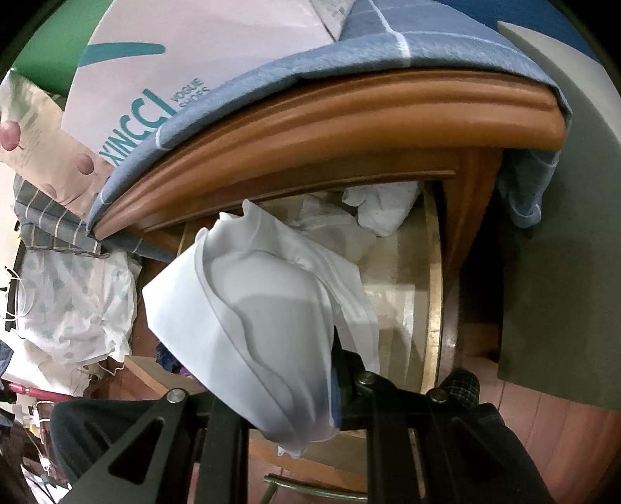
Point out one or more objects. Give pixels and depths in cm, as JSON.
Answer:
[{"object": "smooth white undergarment", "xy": [248, 306], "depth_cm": 8.0}, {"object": "wooden drawer", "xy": [433, 295], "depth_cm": 17.5}]

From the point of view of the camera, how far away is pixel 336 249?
0.260m

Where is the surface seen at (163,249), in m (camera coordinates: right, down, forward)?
(-0.250, -0.033, 0.365)

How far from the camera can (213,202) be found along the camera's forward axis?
0.684ft

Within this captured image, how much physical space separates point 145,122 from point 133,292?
1.100 metres

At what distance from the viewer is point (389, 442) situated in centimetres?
4.7

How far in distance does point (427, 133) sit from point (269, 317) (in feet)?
0.288

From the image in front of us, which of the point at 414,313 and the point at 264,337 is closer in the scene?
the point at 264,337

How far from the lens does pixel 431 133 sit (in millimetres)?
67

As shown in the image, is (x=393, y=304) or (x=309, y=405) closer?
(x=309, y=405)

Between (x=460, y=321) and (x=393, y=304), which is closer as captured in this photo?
(x=393, y=304)

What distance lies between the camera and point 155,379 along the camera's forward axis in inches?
8.09

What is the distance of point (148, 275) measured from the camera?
1.028m

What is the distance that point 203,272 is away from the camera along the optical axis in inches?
3.09

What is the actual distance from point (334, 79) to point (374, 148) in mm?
32

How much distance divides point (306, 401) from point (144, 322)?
115.9 cm

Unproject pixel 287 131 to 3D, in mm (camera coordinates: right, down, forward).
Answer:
(-8, -56, 86)

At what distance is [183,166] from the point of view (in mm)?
116
